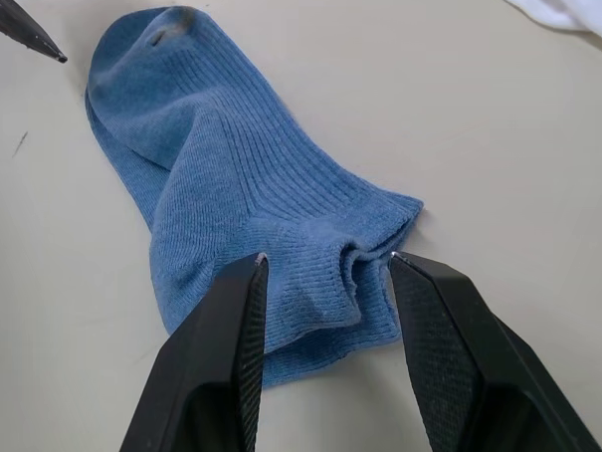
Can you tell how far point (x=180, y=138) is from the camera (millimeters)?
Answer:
Point (x=180, y=138) sits about 172 mm away.
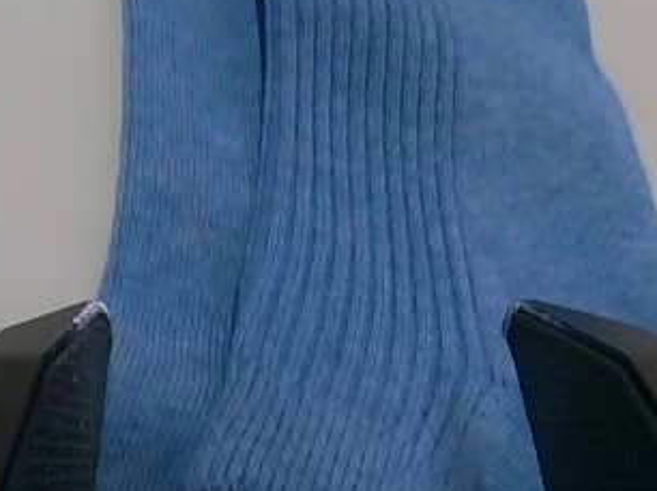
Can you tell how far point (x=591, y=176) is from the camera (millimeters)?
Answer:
Point (x=591, y=176) sits about 157 mm away.
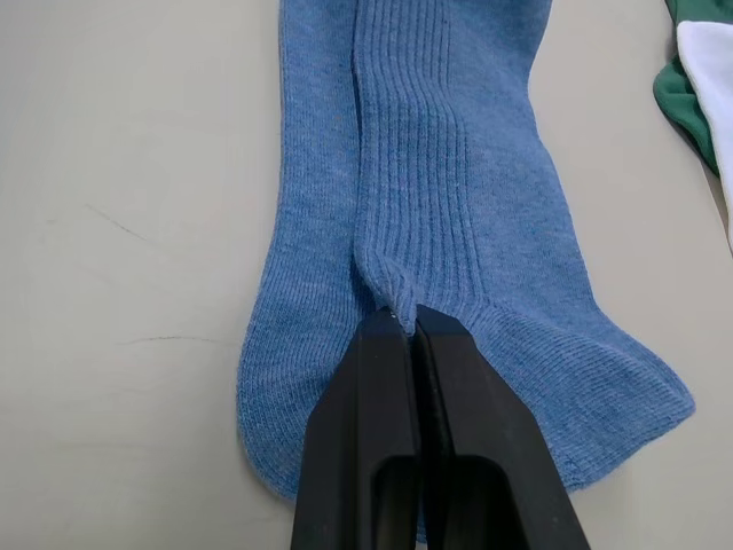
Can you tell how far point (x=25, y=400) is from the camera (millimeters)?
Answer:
Point (x=25, y=400) sits about 83 mm away.
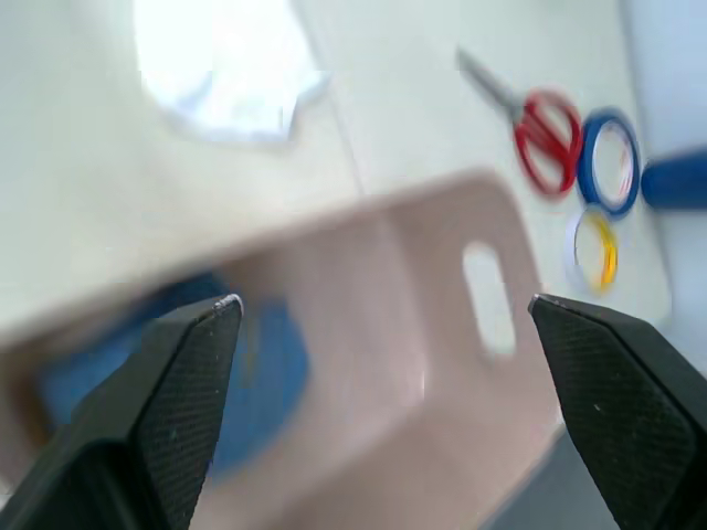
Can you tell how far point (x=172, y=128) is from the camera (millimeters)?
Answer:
Point (x=172, y=128) sits about 219 mm away.
